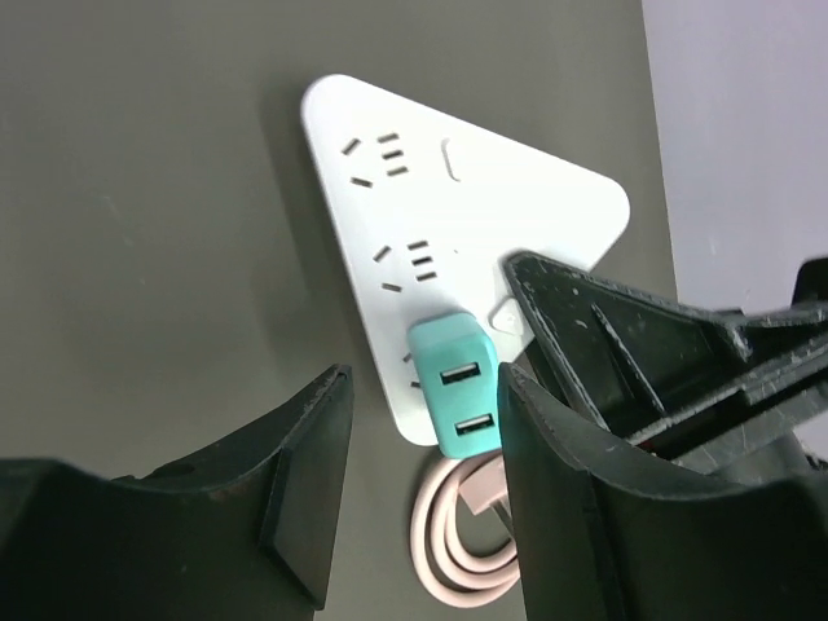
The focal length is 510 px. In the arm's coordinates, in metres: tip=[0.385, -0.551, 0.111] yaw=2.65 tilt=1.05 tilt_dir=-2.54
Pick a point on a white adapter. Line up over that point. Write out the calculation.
White adapter: pixel (435, 197)
Spot straight below the gripper: (301, 357)
Error right in the picture ~ 0.027 m
Error up in the picture ~ 0.062 m
Picture right, in the arm's axes = (cos(yaw), sin(yaw)) = (cos(2.65), sin(2.65)) = (-0.882, 0.472)
Picture up, in the arm's axes = (-sin(yaw), cos(yaw)) = (-0.472, -0.882)
Move = error right * picture right + error up * picture up = 0.027 * (-0.882, 0.472) + 0.062 * (-0.472, -0.882) = (-0.053, -0.042) m
Goal = tip + move = (0.385, -0.551) + (-0.053, -0.042) = (0.332, -0.593) m
Length of the move = sqrt((-0.053)**2 + (-0.042)**2) = 0.068 m
Lined up already (within 0.02 m)? 0.068 >= 0.02, so no
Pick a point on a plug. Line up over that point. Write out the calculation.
Plug: pixel (453, 349)
Spot straight below the gripper: (301, 357)
Error right in the picture ~ 0.028 m
Error up in the picture ~ 0.006 m
Picture right, in the arm's axes = (cos(yaw), sin(yaw)) = (cos(2.65), sin(2.65)) = (-0.882, 0.472)
Picture up, in the arm's axes = (-sin(yaw), cos(yaw)) = (-0.472, -0.882)
Move = error right * picture right + error up * picture up = 0.028 * (-0.882, 0.472) + 0.006 * (-0.472, -0.882) = (-0.028, 0.008) m
Goal = tip + move = (0.385, -0.551) + (-0.028, 0.008) = (0.357, -0.543) m
Length of the move = sqrt((-0.028)**2 + 0.008**2) = 0.029 m
Lined up already (within 0.02 m)? 0.029 >= 0.02, so no
